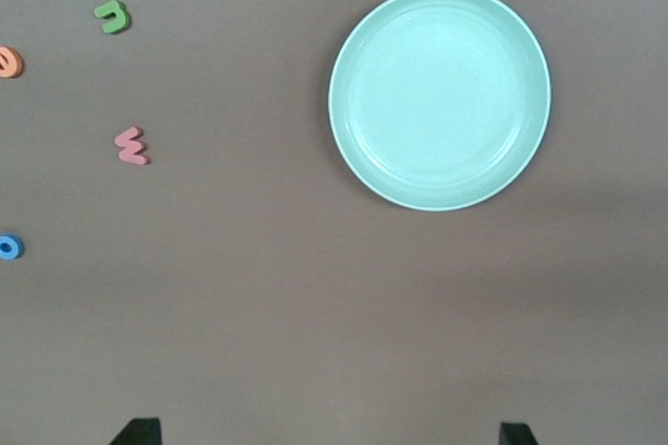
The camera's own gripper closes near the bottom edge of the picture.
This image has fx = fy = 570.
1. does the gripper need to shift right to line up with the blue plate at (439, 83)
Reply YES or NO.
YES
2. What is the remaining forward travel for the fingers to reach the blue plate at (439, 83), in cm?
Around 38.3 centimetres to go.
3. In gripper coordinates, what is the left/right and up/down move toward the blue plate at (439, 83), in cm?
Move the gripper 7.6 centimetres right and 14.9 centimetres up.
